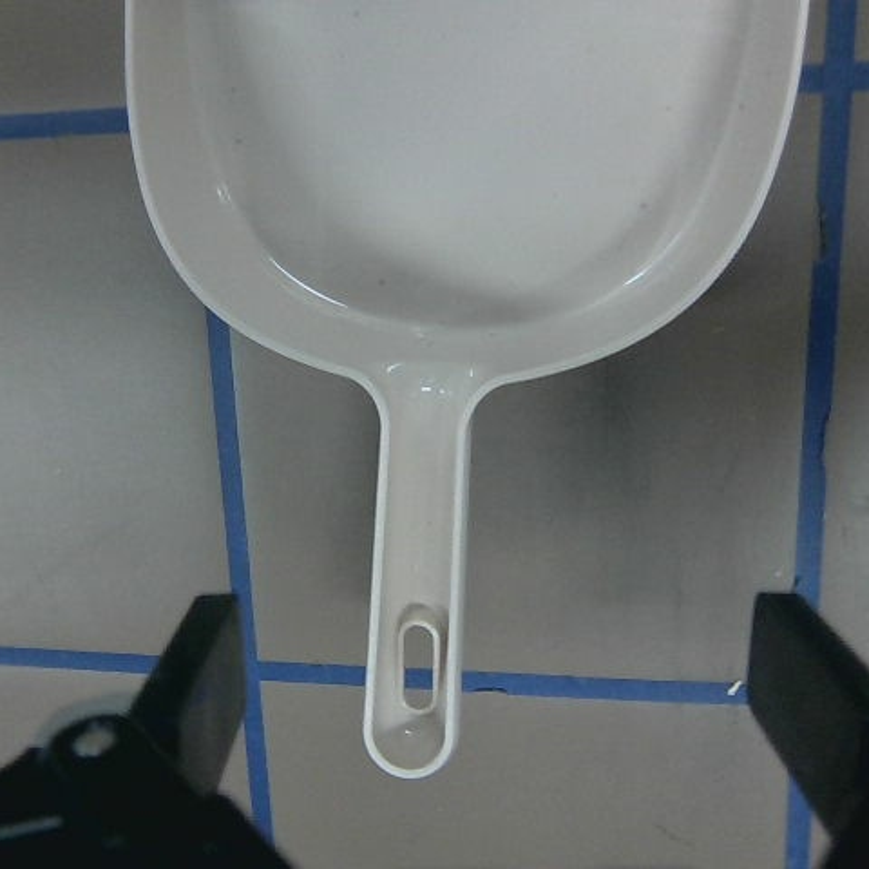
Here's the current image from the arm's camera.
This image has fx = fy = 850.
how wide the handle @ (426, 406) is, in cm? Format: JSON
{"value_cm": 2.9}
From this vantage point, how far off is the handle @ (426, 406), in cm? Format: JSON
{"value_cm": 28.4}
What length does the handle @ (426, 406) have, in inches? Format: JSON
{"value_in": 5.2}
